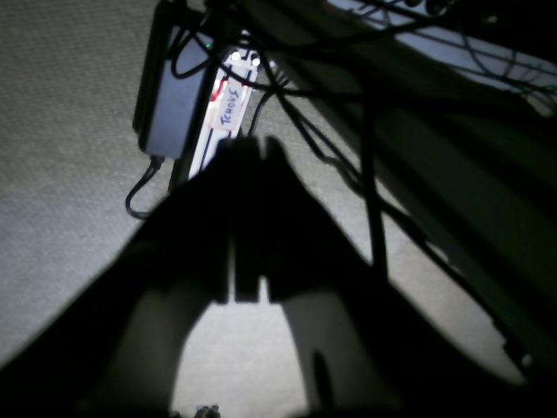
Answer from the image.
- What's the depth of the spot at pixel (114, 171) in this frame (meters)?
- 0.681 m
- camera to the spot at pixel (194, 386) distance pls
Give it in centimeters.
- 119.4 cm
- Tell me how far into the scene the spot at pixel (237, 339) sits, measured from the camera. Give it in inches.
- 43.2 in
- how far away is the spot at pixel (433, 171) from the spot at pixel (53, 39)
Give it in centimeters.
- 57.4 cm
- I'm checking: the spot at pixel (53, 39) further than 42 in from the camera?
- no
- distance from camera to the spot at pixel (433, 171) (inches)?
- 7.3 in
